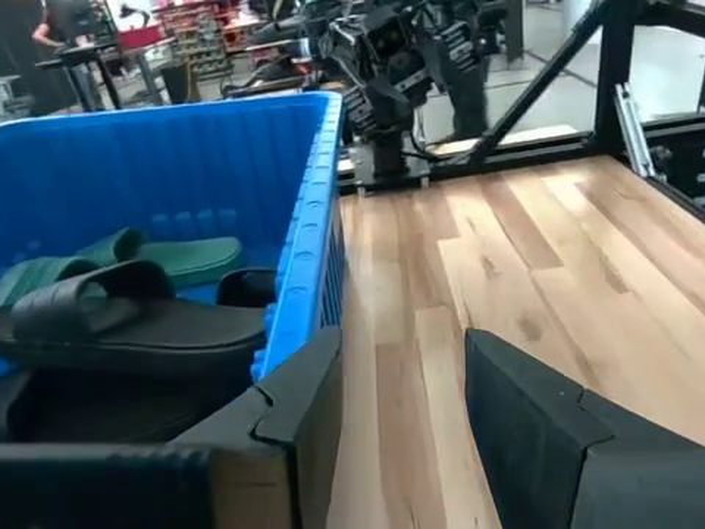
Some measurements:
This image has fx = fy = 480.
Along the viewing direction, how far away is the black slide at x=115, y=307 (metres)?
Roughly 0.398 metres.
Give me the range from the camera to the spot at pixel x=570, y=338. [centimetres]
Roughly 44.9 centimetres.
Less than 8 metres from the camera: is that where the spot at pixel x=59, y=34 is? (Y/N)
Y.
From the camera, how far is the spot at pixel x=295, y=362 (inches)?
Roughly 3.3 inches.
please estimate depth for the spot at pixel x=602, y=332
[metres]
Roughly 0.448 metres.
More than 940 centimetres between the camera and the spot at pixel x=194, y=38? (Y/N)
N.
